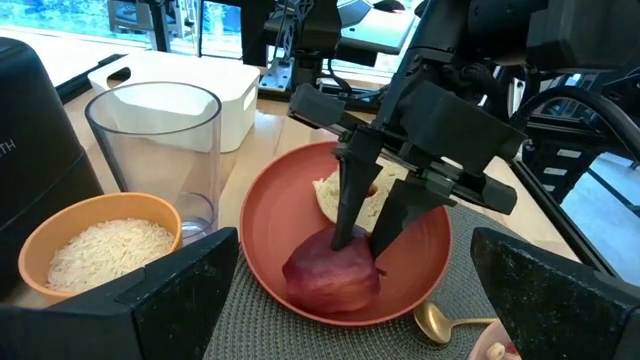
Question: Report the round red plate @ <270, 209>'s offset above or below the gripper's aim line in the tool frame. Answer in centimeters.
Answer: 9.0 centimeters down

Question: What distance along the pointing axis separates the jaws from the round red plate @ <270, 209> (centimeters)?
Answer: 22.1 centimeters

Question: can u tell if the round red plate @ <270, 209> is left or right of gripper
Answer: left

